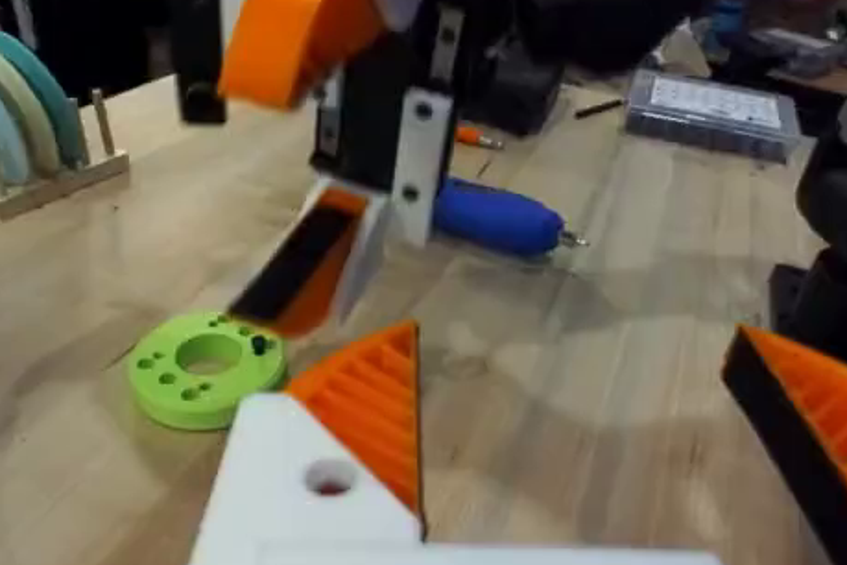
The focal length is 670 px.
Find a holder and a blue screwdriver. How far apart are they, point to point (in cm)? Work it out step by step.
Holder: at (59, 183), depth ≈ 55.3 cm
Blue screwdriver: at (489, 216), depth ≈ 53.2 cm
Offset in the image plane ≈ 35.3 cm
Depth offset = 55.3 − 53.2 = 2.1 cm
Straight-line distance = √(offset in the image plane² + depth offset²) = √(35.3² + 2.1²) = 35.4 cm
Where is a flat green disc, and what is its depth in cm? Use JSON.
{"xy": [205, 366], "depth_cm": 40.8}
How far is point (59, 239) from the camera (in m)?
0.51
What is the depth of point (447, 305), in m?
0.49
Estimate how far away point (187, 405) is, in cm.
36.1
